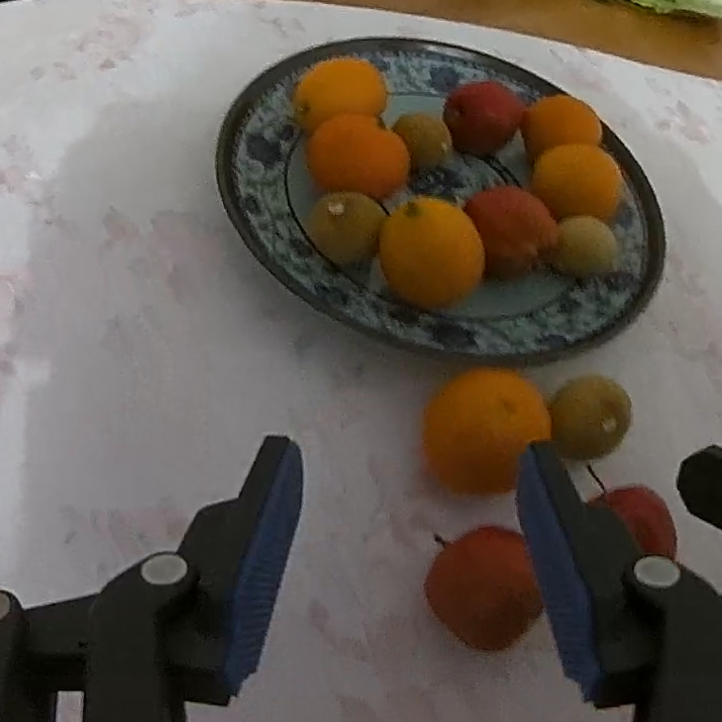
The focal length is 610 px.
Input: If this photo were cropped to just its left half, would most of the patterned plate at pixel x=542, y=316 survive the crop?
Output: No.
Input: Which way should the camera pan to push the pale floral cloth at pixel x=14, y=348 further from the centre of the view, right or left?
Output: Right.
